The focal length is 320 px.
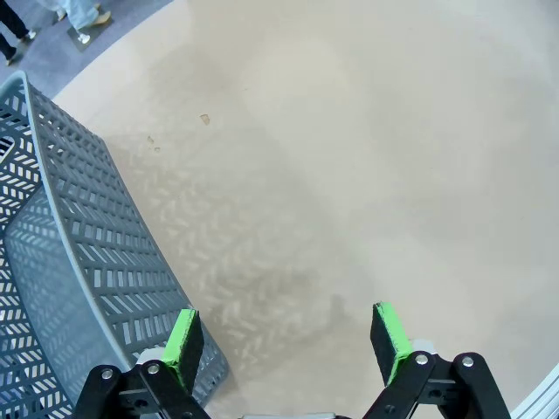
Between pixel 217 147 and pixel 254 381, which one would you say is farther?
pixel 217 147

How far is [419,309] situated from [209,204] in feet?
0.64

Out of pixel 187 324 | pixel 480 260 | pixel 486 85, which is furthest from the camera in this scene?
pixel 486 85

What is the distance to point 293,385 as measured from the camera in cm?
23.0

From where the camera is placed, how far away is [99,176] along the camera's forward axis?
0.23 metres

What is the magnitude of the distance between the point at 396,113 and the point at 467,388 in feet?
0.78

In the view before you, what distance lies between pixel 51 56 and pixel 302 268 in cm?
232.0

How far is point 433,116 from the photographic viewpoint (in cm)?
25.1

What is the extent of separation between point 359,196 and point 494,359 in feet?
0.63

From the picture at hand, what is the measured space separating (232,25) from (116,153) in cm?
18.2

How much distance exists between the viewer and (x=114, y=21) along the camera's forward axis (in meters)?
1.51

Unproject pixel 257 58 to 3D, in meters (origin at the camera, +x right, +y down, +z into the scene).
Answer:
(-0.020, -0.148, 0.285)

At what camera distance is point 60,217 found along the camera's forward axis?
0.14 m

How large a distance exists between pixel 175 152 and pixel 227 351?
18.3 centimetres

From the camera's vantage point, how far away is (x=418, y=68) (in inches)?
10.27

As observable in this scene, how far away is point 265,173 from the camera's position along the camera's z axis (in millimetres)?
263

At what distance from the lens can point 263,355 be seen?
9.35 inches

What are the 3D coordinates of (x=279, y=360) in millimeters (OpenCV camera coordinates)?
(2, 121, 235)

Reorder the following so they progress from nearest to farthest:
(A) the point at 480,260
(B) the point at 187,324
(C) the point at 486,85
(B) the point at 187,324, (A) the point at 480,260, (C) the point at 486,85

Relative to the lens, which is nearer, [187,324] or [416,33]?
[187,324]

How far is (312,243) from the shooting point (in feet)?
0.81

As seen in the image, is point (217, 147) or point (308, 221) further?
point (217, 147)

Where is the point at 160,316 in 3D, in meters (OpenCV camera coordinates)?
(-0.078, 0.071, 0.192)
